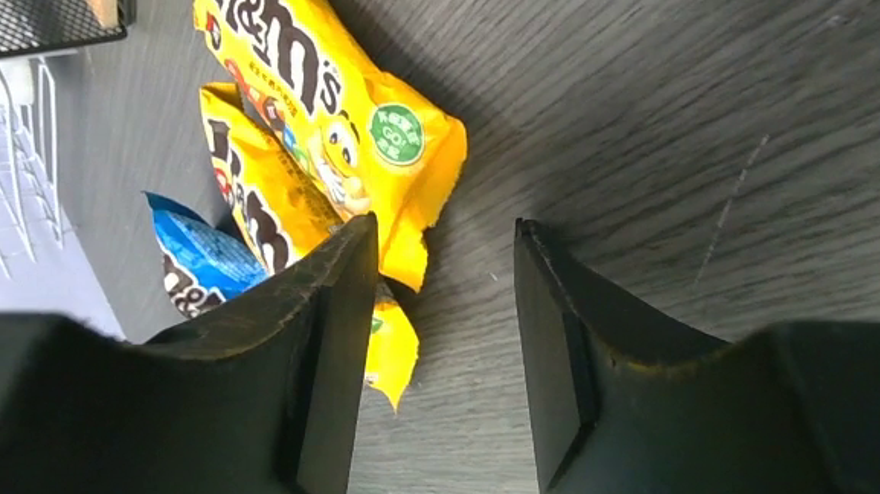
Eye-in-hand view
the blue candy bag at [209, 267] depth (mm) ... 271
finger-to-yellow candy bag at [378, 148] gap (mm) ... 27
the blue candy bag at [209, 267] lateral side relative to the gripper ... left
